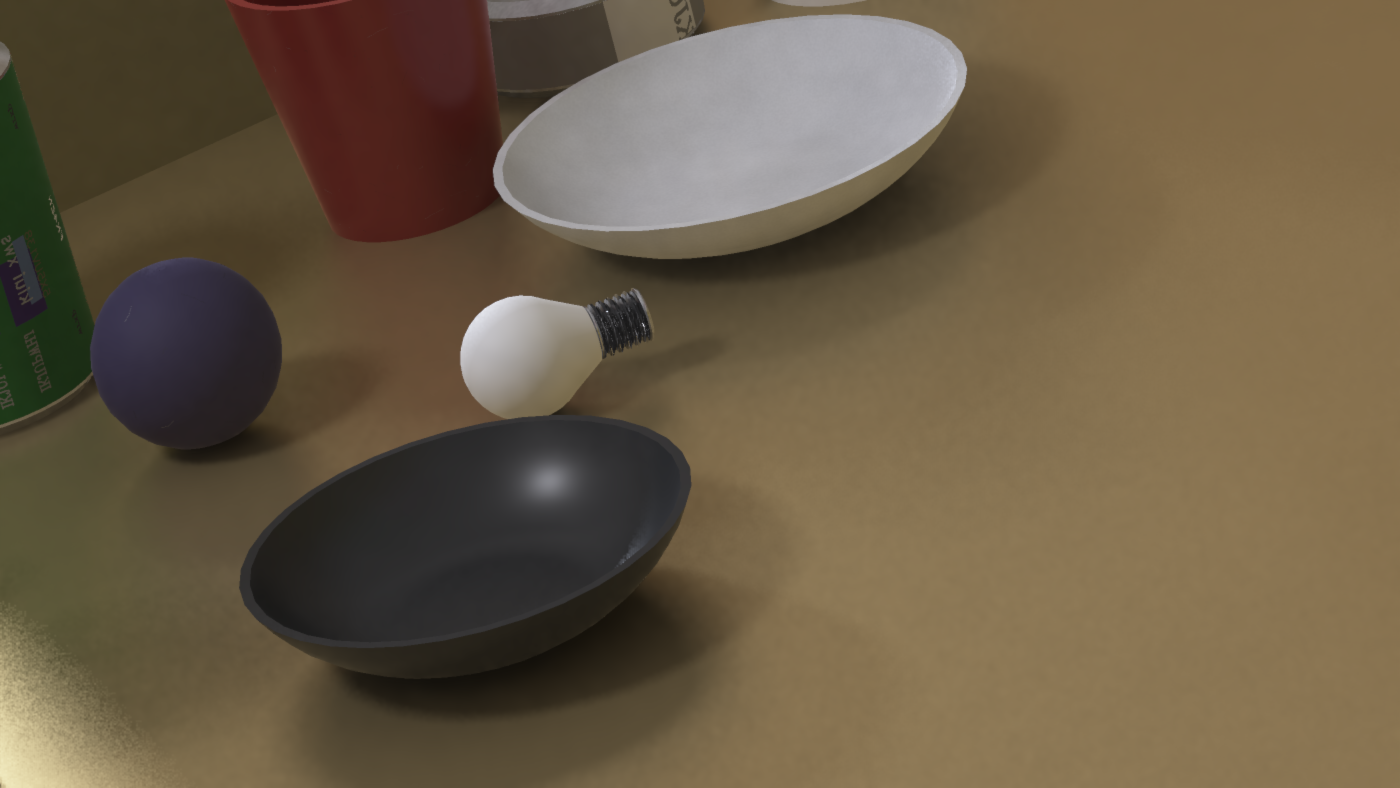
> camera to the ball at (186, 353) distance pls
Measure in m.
1.67 metres
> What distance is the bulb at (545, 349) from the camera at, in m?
1.65 metres
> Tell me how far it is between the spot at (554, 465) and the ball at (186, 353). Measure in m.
0.14 metres
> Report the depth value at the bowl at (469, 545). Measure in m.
1.60 metres
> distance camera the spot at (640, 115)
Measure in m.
1.82 metres
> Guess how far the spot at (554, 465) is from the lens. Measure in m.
1.60 metres
